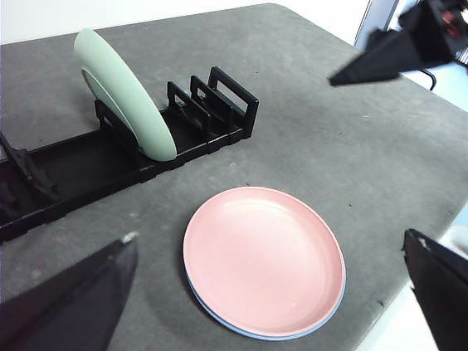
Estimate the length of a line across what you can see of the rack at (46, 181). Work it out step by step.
True size ≈ 12.7 cm
Edge pixels: (99, 100), (134, 184)
Size in pixels = √((134 − 99)² + (184 − 100)²) = 91 px
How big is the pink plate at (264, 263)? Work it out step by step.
True size ≈ 20.3 cm
Edge pixels: (188, 224), (341, 300)
Size in pixels = √((341 − 188)² + (300 − 224)²) = 171 px
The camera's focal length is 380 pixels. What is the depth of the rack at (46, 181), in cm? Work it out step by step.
Distance from the camera = focal length × true size / size in pixels = 380 × 12.7 / 91 = 53.0 cm
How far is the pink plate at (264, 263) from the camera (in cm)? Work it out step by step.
Distance from the camera = focal length × true size / size in pixels = 380 × 20.3 / 171 = 45.1 cm
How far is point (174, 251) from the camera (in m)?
0.473
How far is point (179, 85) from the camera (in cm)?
74.8
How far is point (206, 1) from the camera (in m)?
1.014
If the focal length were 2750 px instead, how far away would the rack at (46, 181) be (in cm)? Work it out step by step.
Distance from the camera = focal length × true size / size in pixels = 2750 × 12.7 / 91 = 383.8 cm
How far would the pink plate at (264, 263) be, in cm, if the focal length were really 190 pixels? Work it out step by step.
Distance from the camera = focal length × true size / size in pixels = 190 × 20.3 / 171 = 22.6 cm
